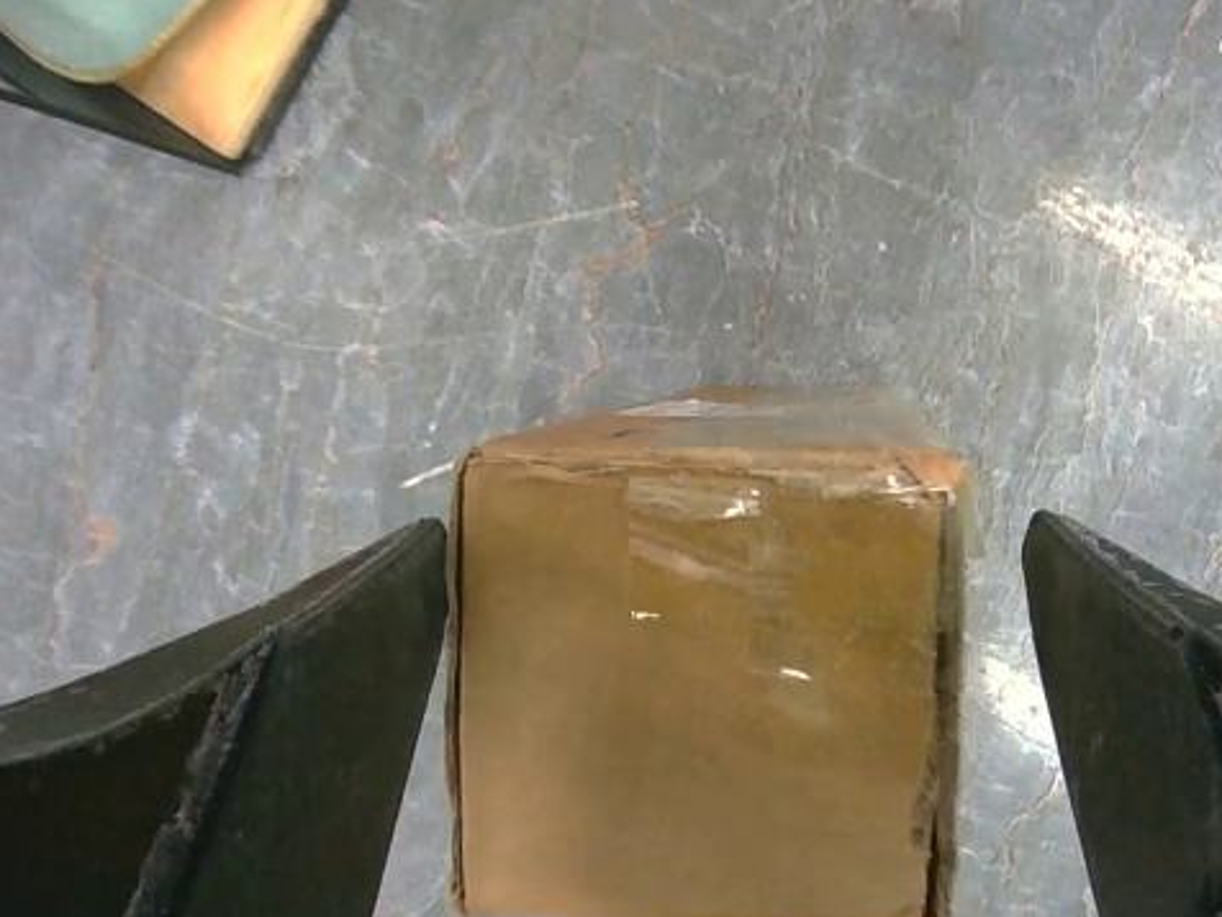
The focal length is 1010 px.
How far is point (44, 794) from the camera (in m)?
0.068
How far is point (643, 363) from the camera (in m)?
0.378
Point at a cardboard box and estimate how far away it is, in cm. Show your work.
Location: (707, 702)
Edges: (455, 657), (955, 667)
Span in the image = sqrt((955 - 455)^2 + (667 - 657)^2) = 500 px
True span ≈ 7.2 cm
Depth = focal length * true span / span in the image = 1010 * 7.2 / 500 = 14.5 cm
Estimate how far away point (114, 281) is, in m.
0.406
